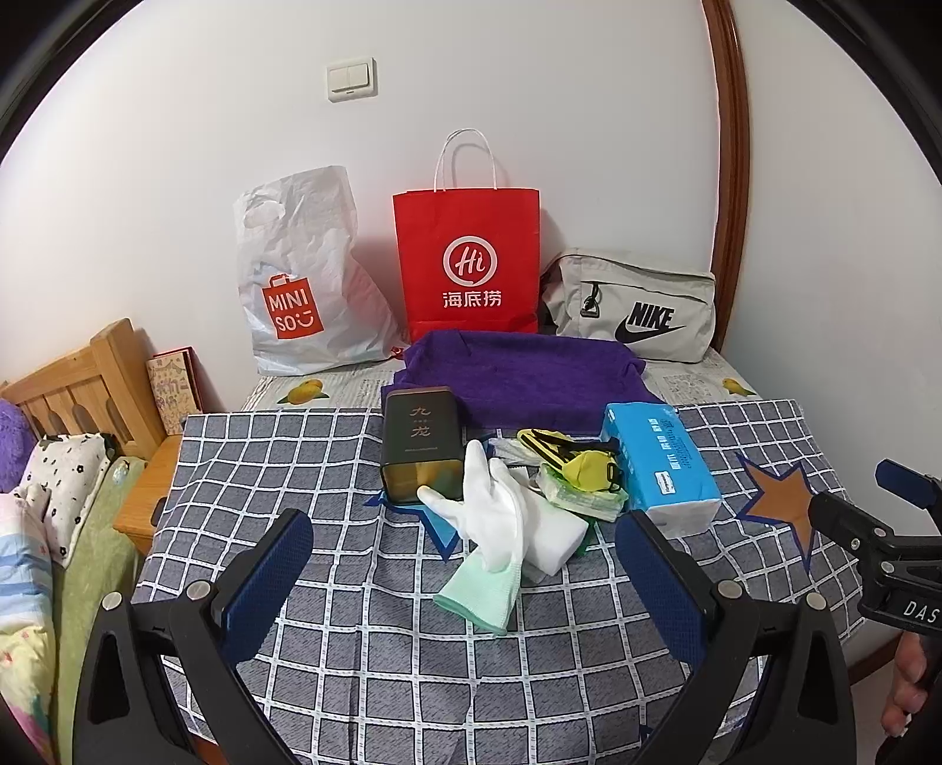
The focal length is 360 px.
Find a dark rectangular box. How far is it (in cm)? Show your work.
Pixel: (423, 452)
Edges: (382, 448), (461, 442)
Span in the image = sqrt((461 - 382)^2 + (448 - 442)^2) = 79 px
Physical span: about 7.7 cm
Depth = focal length * physical span / span in the image = 360 * 7.7 / 79 = 35.1 cm
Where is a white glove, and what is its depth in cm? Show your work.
Pixel: (492, 514)
Edges: (459, 534), (515, 480)
Span in the image = sqrt((515 - 459)^2 + (534 - 480)^2) = 78 px
Physical span: about 6.6 cm
Depth = focal length * physical span / span in the image = 360 * 6.6 / 78 = 30.5 cm
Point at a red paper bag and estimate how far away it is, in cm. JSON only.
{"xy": [469, 245], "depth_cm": 52.7}
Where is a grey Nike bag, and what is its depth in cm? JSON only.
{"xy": [629, 298], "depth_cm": 55.6}
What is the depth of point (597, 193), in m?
0.592
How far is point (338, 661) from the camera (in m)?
0.221
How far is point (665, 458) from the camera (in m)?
0.315
